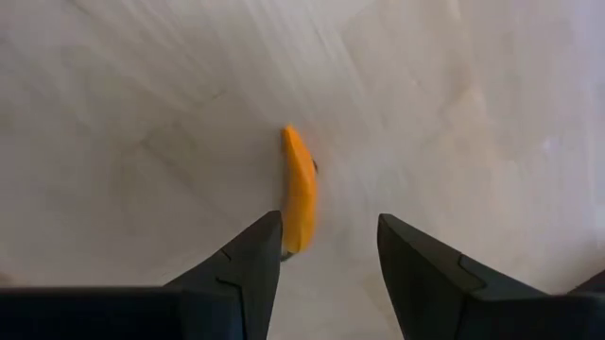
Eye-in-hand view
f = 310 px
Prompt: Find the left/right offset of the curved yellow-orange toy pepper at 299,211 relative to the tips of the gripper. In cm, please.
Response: left: 1.3cm

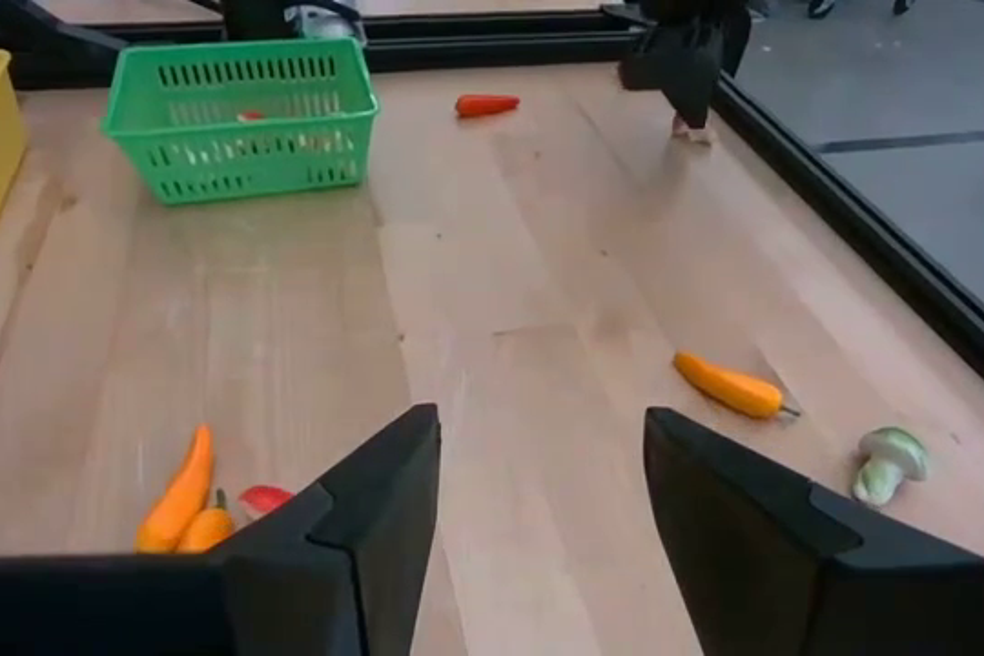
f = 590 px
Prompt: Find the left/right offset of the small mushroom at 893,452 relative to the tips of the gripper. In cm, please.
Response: right: 16.3cm

